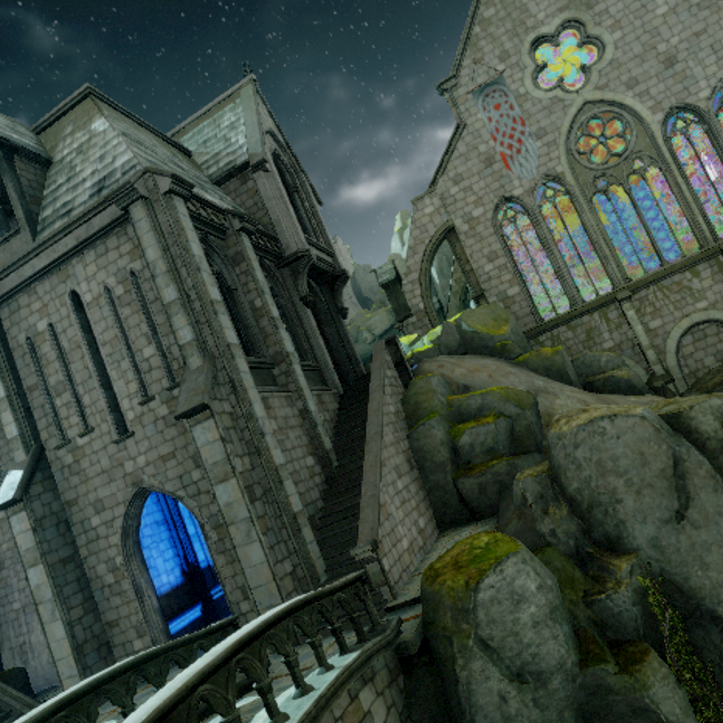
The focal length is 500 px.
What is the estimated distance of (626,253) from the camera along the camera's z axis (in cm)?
5596

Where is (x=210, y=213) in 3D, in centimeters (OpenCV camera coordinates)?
(-472, -465, 1640)

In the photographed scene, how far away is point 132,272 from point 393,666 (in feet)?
39.9

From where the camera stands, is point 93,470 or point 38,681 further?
point 38,681

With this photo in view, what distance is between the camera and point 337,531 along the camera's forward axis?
43.7 ft

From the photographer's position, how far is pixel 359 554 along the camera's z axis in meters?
11.0

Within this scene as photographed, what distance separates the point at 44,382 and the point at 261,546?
356 inches

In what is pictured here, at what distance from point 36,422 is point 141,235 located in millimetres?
6816

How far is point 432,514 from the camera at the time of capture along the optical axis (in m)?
15.8

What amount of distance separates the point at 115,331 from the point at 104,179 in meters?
4.46

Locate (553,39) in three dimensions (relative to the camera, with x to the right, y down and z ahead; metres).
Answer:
(9.91, -16.46, 25.69)

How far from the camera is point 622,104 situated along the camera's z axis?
24274mm

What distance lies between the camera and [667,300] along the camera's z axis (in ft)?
75.3

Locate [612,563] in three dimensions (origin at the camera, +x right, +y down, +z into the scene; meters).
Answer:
(5.15, 4.16, 9.62)

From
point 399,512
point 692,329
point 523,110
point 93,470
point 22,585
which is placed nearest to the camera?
point 399,512

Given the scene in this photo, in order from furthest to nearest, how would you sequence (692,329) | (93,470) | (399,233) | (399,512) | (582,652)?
(399,233), (692,329), (93,470), (399,512), (582,652)

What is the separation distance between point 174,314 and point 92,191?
5.06 m

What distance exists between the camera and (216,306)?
1357 centimetres

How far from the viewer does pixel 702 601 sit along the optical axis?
30.2ft

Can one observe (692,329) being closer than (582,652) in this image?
No

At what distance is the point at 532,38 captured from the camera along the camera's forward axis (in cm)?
2591

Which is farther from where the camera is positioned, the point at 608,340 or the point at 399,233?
the point at 399,233

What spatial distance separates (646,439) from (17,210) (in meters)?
18.3
